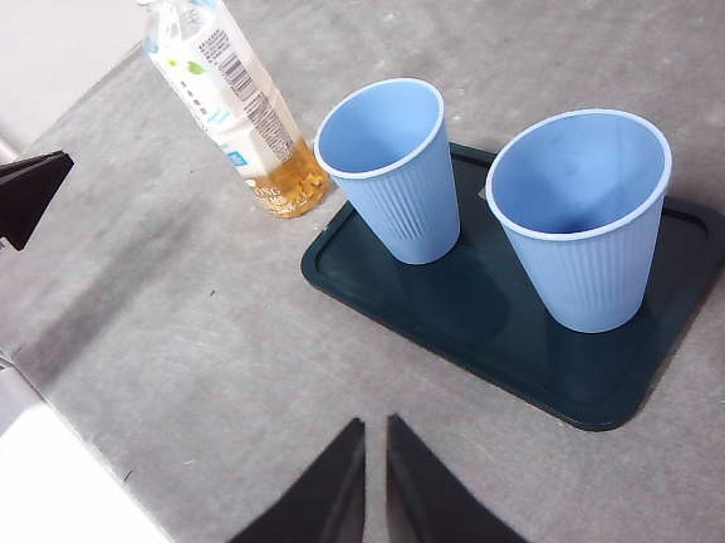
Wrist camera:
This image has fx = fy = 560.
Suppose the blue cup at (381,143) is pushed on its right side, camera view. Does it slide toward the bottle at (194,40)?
yes
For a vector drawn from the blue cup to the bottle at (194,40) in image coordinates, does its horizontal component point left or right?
left
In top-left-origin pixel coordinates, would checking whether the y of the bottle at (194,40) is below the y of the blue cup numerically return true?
yes
